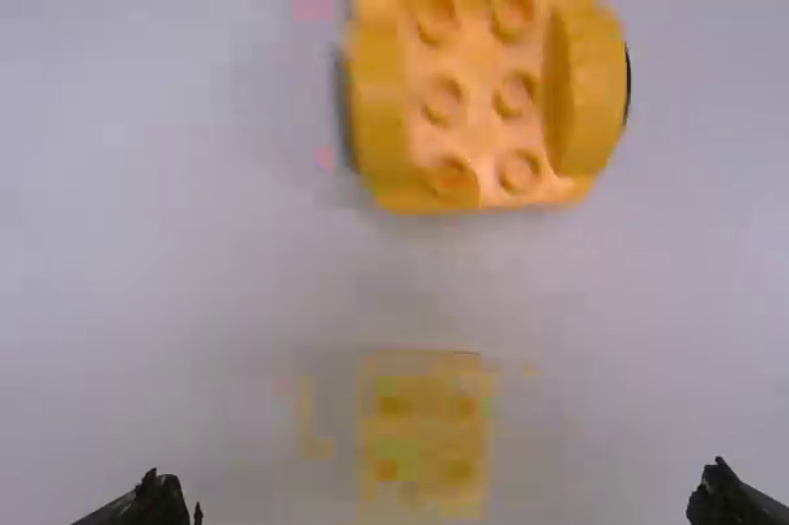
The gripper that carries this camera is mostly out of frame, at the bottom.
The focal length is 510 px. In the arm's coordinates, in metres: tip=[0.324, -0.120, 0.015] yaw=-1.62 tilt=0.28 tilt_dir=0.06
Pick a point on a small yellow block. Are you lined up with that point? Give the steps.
Small yellow block: at (425, 438)
Where the gripper would land: (435, 439)
Gap right in the picture: about -0.003 m
Gap up in the picture: about 0.000 m
Picture right, in the arm's axes = (cos(yaw), sin(yaw)) = (cos(-1.62), sin(-1.62)) = (-0.049, -0.999)
Picture up, in the arm's axes = (-sin(yaw), cos(yaw)) = (0.999, -0.049)
Move = gap right * picture right + gap up * picture up = -0.003 * (-0.049, -0.999) + 0.000 * (0.999, -0.049) = (0.000, 0.003) m
Goal = tip + move = (0.324, -0.120) + (0.000, 0.003) = (0.324, -0.117) m
Distance to move = sqrt(0.000^2 + 0.003^2) = 0.003 m
Lined up (within 0.02 m)? 0.003 < 0.02, so yes
